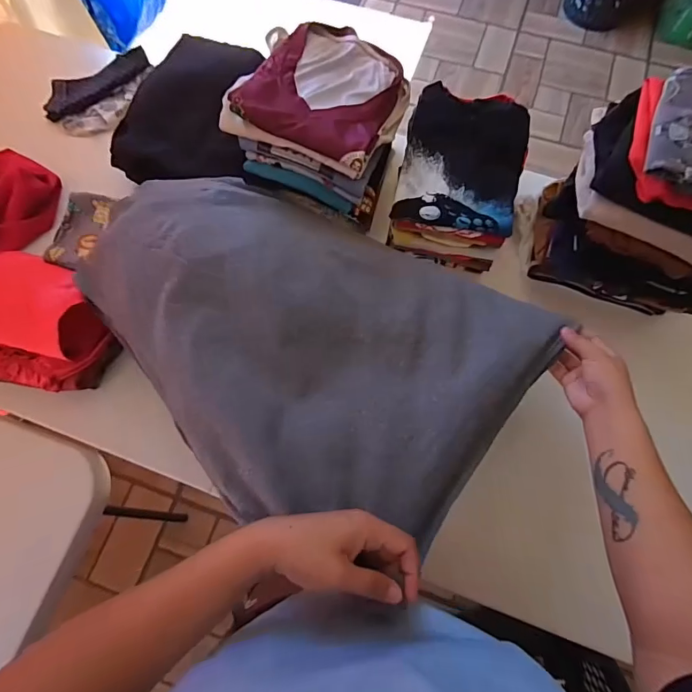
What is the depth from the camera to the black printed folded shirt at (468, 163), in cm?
60.9
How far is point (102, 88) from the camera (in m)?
0.808
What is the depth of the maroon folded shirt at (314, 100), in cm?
59.0
